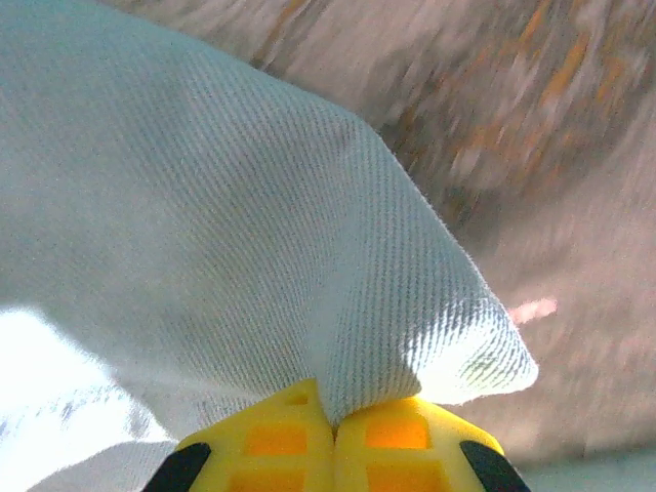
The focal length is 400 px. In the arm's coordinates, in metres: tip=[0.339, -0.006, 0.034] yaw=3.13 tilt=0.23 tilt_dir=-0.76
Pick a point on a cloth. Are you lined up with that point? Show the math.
Cloth: pixel (205, 226)
Spot straight below the gripper: (344, 356)
Offset right in the picture: about -0.034 m
Offset up in the picture: about 0.038 m
Picture right, in the arm's axes = (cos(yaw), sin(yaw)) = (cos(3.13), sin(3.13)) = (-1.000, 0.012)
Picture up, in the arm's axes = (-sin(yaw), cos(yaw)) = (-0.012, -1.000)
Move = offset right * picture right + offset up * picture up = -0.034 * (-1.000, 0.012) + 0.038 * (-0.012, -1.000) = (0.034, -0.038) m
New position = tip + move = (0.339, -0.006) + (0.034, -0.038) = (0.373, -0.044) m
Distance to move = sqrt(0.034^2 + (-0.038)^2) = 0.051 m
Lined up (within 0.02 m)? 0.051 >= 0.02, so no
